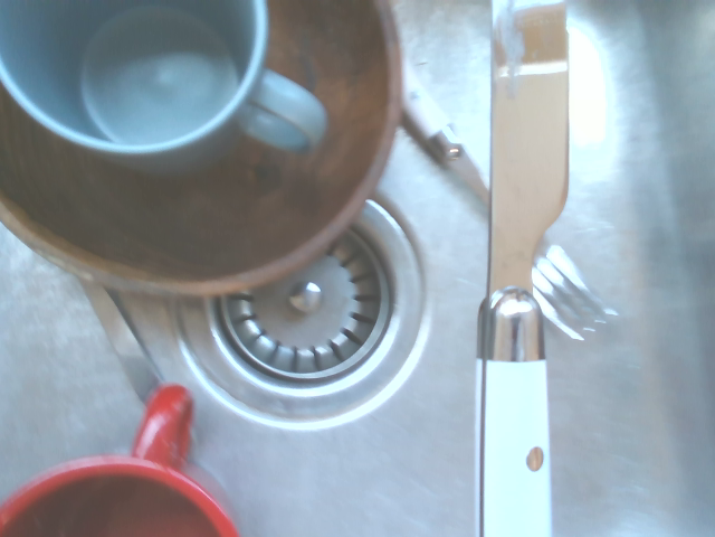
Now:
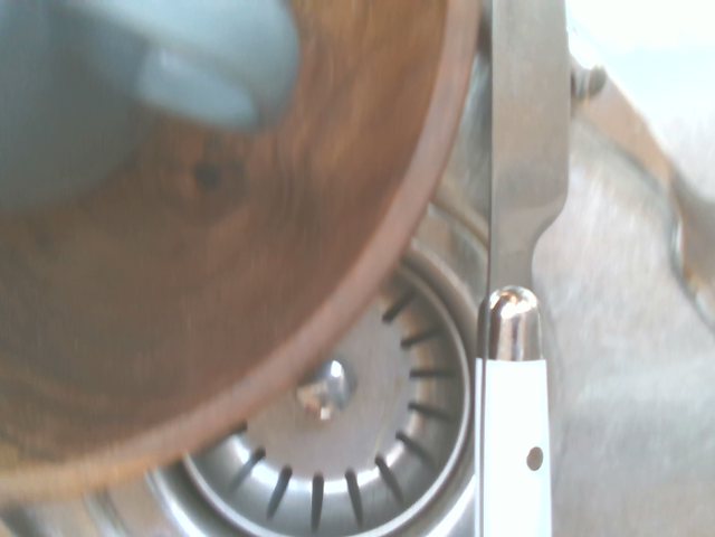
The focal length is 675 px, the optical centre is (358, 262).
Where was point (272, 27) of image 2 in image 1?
[319, 115]
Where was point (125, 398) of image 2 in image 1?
[220, 270]
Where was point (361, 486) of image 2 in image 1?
[320, 352]
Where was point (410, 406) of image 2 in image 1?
[350, 315]
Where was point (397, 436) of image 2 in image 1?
[341, 330]
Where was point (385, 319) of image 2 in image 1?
[342, 265]
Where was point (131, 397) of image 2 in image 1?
[223, 269]
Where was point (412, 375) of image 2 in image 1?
[354, 298]
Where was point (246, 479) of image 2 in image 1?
[256, 342]
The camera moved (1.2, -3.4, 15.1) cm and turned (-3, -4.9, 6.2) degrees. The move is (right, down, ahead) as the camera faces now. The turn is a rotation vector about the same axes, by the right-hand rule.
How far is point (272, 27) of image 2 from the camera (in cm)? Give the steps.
Match in image 1: (319, 115)
Lens distortion: small
With the camera's turn undone = (319, 115) rotated by (3, 4.9, -6.2) degrees = (359, 80)
Disparity in x = 359 - 272 = 87 px
Pixels from centre = 359 - 358 = 1 px
Depth = (focal length · move right - pixels from centre · move ahead) / disparity = (675 · 1.2 - 1 · 15.1) / 87 = (810 - 15.1) / 87 = 794.9 / 87 = 9.1 cm
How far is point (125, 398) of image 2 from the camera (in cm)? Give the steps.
Match in image 1: (220, 270)
Lens distortion: small
With the camera's turn undone = (220, 270) rotated by (3, 4.9, -6.2) degrees = (279, 246)
Disparity in x = 279 - 125 = 154 px
Pixels from centre = 279 - 358 = -79 px
Depth = (focal length · move right - pixels from centre · move ahead) / disparity = (675 · 1.2 - (-79) · 15.1) / 154 = (810 - (-1192.9)) / 154 = 2002.9 / 154 = 13.0 cm
